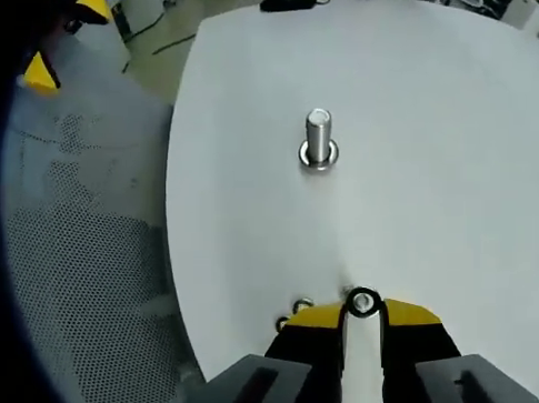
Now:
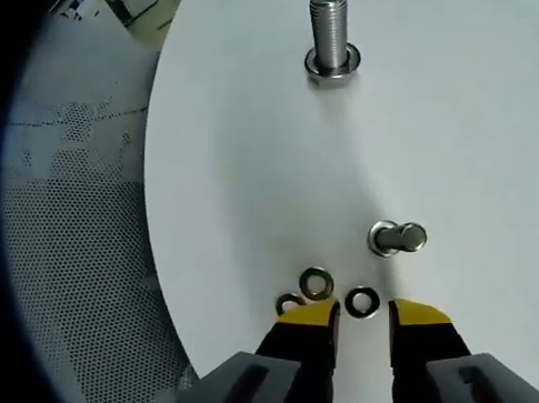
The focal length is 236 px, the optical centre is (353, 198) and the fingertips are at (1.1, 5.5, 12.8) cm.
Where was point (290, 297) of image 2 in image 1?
[285, 318]
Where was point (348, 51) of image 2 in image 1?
[330, 147]
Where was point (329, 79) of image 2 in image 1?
[316, 169]
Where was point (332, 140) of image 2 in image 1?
[317, 215]
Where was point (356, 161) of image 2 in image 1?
[334, 233]
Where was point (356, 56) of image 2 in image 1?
[335, 151]
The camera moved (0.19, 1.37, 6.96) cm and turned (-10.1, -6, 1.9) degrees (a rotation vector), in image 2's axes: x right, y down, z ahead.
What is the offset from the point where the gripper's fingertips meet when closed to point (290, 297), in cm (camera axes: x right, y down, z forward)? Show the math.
In image 1: (285, 318)
Lens distortion: too large to triangulate
Depth ≈ 12.4 cm
Right of the camera ≈ -3.6 cm
Down from the camera ≈ 5.7 cm
Offset = (right, down, depth) − fingertips = (-3.6, 5.7, 12.4) − (1.1, 5.5, 12.8) = (-4.7, 0.2, -0.4) cm
Would closing now pinch that exact spot? maybe
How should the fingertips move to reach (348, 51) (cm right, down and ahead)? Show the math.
In image 1: (330, 147)
Lens distortion: too large to triangulate
Depth ≈ 13.5 cm
Right of the camera ≈ -0.3 cm
Down from the camera ≈ -9.8 cm
Offset = (right, down, depth) − fingertips = (-0.3, -9.8, 13.5) − (1.1, 5.5, 12.8) = (-1.4, -15.3, 0.7) cm
Would closing now pinch that exact spot? no
